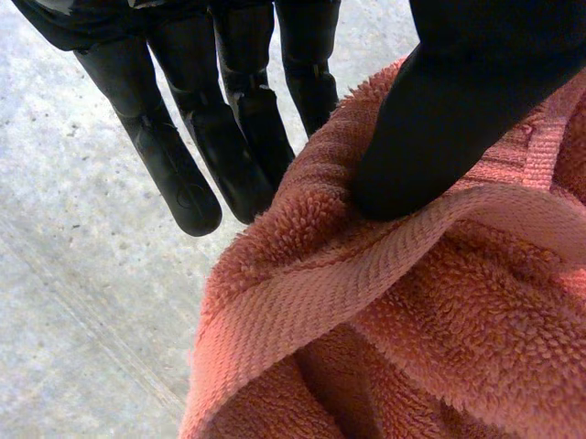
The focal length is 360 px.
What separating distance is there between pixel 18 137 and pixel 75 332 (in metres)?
0.333

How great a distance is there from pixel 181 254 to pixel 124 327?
15.4 centimetres

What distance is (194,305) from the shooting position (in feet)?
2.120

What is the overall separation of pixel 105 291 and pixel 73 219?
0.132 m

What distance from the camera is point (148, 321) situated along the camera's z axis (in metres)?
0.602

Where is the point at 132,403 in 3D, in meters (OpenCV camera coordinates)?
(-0.252, 0.283, 0.556)

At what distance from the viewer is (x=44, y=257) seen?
55.5cm

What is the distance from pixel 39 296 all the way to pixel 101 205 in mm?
171

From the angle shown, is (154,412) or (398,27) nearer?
(154,412)

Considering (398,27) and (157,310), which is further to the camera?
(398,27)

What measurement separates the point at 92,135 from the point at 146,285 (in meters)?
0.289

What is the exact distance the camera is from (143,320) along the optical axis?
59.8 cm

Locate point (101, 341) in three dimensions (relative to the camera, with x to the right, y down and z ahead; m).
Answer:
(-0.303, 0.187, 0.560)

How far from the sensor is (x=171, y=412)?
579mm

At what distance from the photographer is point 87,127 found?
2.113ft

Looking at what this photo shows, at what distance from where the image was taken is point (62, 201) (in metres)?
0.590

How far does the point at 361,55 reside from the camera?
1085mm

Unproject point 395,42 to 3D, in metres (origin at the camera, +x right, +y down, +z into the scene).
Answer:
(0.339, -0.605, 1.197)

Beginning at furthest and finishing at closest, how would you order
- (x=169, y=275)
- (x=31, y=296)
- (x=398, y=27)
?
(x=398, y=27), (x=169, y=275), (x=31, y=296)

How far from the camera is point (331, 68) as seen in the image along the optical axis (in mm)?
1000

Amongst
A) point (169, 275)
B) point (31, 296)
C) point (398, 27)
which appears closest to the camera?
point (31, 296)

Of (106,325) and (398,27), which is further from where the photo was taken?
(398,27)

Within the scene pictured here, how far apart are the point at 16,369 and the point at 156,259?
0.799ft
